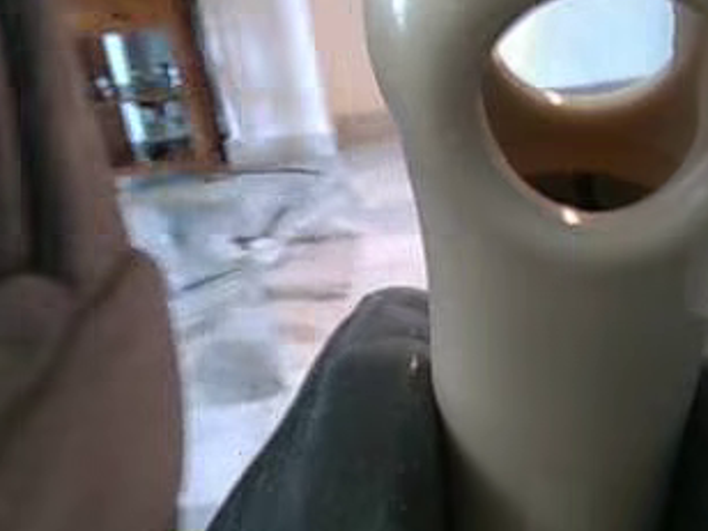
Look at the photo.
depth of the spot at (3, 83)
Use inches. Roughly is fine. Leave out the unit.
39
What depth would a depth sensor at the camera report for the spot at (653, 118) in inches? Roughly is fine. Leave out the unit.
3
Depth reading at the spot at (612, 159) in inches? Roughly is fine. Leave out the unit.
3
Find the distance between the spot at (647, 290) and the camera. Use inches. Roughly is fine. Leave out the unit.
2
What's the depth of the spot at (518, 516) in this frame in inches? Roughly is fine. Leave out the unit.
3
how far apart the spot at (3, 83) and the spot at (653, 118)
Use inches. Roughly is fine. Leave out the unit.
39
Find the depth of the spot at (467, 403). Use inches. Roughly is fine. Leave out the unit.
3
